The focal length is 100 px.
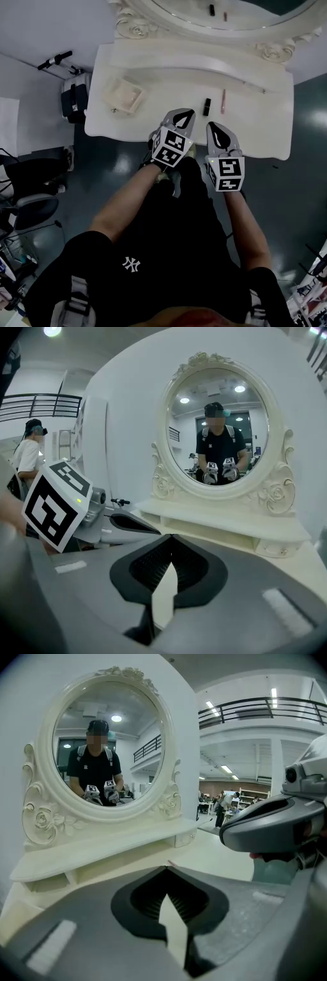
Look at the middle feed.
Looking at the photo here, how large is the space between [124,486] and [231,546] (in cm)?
86.5

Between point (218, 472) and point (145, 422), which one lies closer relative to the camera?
point (218, 472)

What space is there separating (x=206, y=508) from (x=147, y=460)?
455 millimetres

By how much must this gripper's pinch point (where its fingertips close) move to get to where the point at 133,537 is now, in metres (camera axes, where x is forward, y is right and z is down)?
(0.020, -0.047, 0.015)

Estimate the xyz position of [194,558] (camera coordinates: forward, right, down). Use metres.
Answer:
(0.069, 0.025, 0.058)

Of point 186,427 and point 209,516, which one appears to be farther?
point 186,427

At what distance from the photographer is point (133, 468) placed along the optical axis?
718 millimetres

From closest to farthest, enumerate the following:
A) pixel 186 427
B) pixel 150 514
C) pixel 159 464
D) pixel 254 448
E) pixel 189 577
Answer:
pixel 189 577, pixel 254 448, pixel 186 427, pixel 159 464, pixel 150 514

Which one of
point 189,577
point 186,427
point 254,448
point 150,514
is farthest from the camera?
point 150,514

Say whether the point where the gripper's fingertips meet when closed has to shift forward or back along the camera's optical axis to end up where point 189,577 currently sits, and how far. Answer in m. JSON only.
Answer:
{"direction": "back", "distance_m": 0.037}

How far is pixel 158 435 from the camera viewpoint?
45.7cm

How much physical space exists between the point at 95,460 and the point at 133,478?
0.542 metres

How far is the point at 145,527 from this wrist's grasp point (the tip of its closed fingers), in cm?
7.8

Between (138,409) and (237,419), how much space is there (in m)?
0.645

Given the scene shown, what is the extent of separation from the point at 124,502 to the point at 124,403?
88.4 centimetres

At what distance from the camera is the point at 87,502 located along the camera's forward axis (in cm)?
8.8

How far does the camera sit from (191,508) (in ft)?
1.413

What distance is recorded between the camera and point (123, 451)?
2.494 feet

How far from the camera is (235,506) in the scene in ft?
1.051

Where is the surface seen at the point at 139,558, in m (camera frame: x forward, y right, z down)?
(0.065, -0.020, 0.051)

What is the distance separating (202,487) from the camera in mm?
388

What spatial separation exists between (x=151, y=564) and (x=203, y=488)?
36.1 cm

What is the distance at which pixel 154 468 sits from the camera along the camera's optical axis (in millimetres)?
592

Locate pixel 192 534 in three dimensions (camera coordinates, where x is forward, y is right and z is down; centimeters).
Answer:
(37.7, 12.0, 18.6)

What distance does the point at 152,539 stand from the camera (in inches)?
3.72

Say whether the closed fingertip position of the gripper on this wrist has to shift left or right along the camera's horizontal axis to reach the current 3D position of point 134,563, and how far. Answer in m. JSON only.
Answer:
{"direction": "left", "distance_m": 0.027}

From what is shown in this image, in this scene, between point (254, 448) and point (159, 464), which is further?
point (159, 464)
